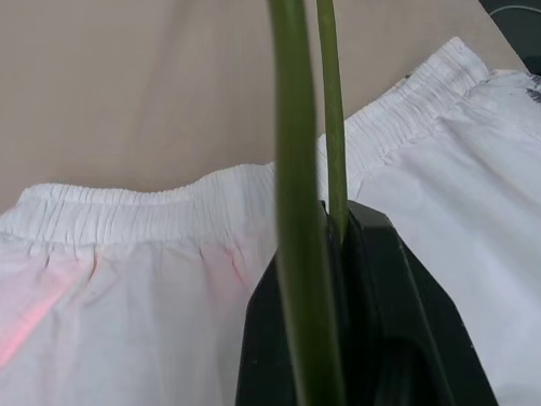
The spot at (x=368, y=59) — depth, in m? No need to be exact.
~0.22 metres.
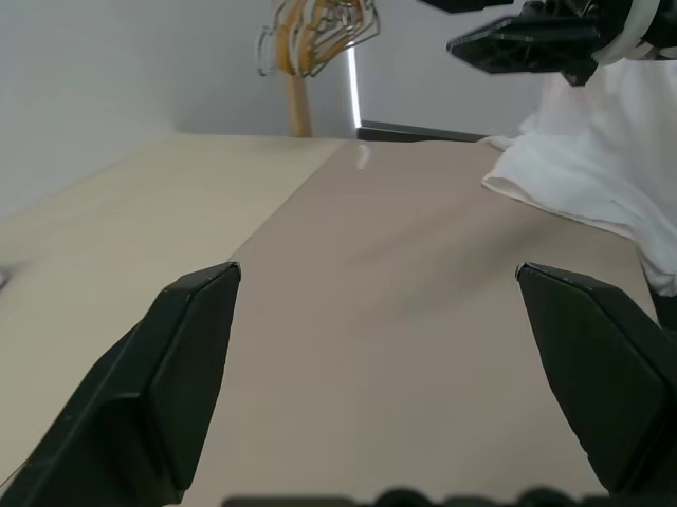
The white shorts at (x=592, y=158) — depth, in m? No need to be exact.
~0.45 metres.
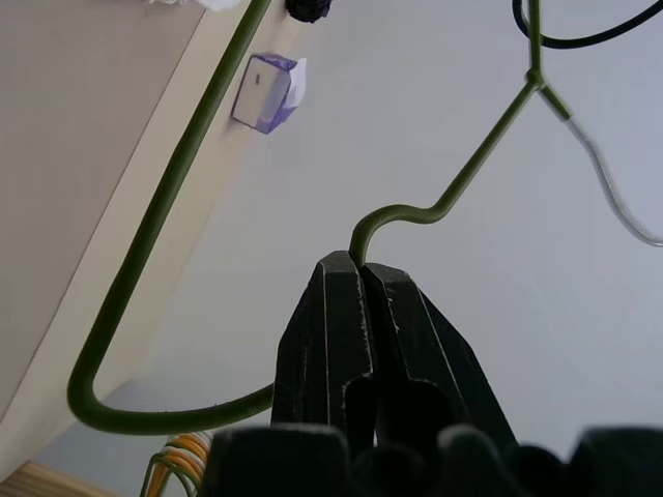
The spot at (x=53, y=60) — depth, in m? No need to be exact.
~0.21 metres.
